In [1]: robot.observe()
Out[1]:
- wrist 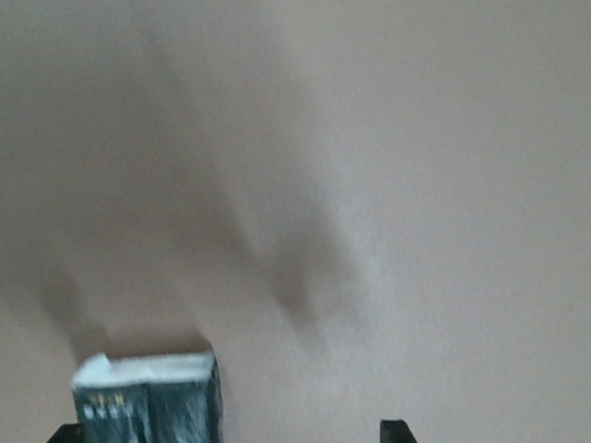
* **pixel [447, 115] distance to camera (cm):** 20.0
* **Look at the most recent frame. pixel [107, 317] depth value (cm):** 19.2
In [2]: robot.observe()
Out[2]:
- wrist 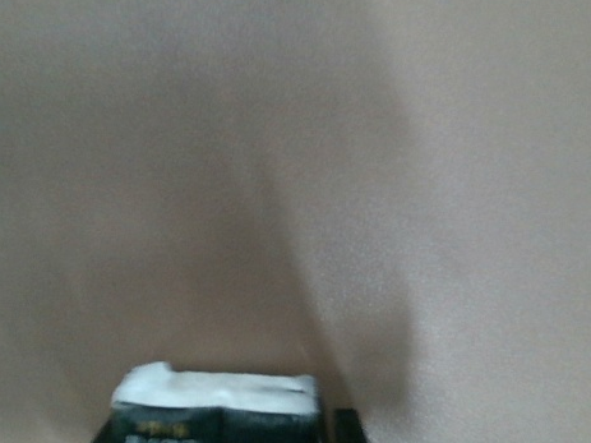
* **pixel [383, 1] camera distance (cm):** 13.5
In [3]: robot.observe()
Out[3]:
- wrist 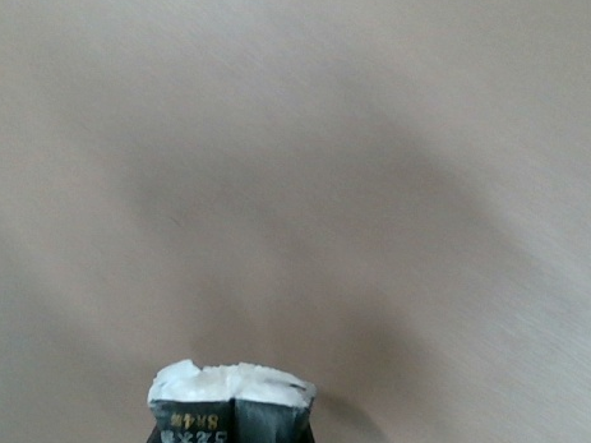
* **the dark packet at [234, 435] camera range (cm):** 12.1
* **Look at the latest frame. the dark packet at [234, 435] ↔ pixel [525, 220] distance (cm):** 10.8
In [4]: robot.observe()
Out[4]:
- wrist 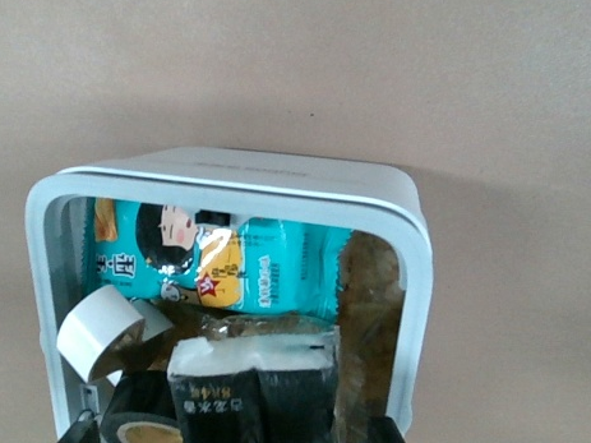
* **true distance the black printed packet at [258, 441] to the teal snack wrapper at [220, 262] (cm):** 6.9
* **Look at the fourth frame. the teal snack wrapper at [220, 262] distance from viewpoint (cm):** 19.0
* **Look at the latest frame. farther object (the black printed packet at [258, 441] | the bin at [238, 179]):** bin
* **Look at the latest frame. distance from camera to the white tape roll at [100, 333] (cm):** 17.6
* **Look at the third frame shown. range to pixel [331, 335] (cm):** 16.9
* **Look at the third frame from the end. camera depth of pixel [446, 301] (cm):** 14.3
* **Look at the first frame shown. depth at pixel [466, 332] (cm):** 21.3
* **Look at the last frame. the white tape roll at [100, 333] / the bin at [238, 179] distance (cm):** 7.6
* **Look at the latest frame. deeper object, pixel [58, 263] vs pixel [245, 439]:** pixel [58, 263]
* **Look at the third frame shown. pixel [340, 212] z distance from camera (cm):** 16.9
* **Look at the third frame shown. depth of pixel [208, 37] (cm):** 18.1
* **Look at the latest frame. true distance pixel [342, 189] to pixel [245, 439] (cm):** 8.8
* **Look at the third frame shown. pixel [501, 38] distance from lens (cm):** 15.9
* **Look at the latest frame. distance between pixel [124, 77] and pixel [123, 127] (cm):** 2.9
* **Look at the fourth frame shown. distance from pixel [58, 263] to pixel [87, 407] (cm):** 6.7
